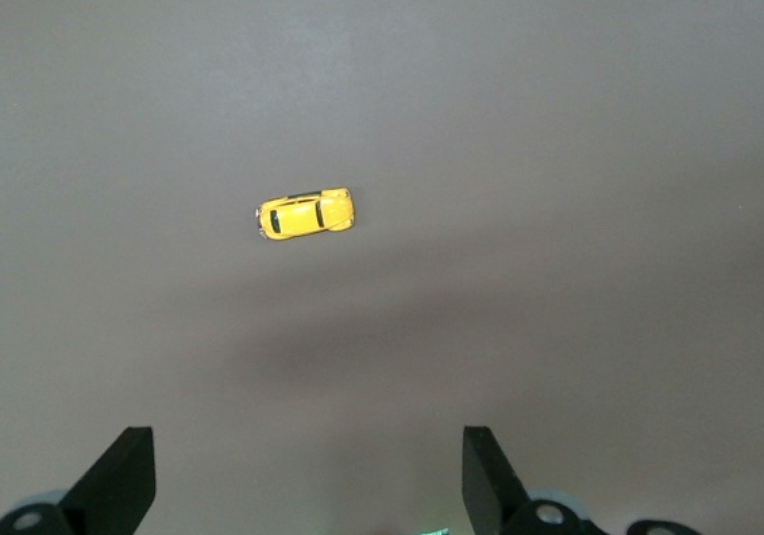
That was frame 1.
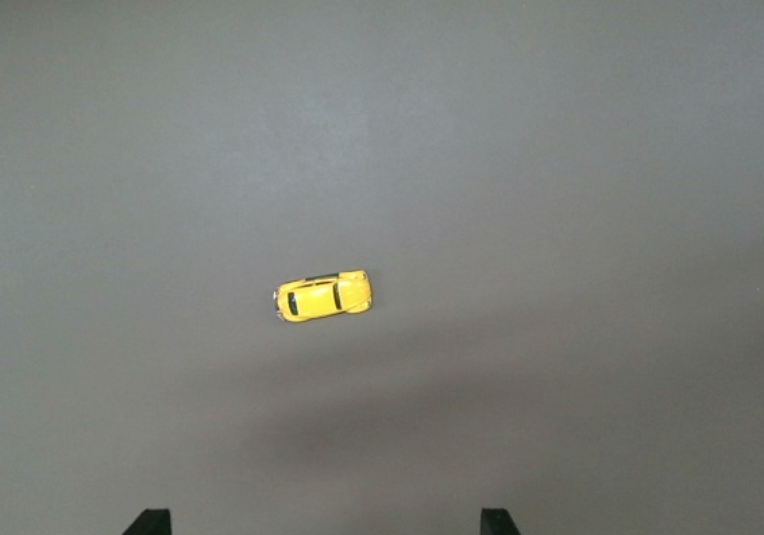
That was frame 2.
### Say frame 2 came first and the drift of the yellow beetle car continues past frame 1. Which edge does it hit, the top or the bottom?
the top

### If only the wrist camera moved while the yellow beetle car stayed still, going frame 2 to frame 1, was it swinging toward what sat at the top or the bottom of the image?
the bottom

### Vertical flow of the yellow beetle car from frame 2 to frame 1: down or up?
up

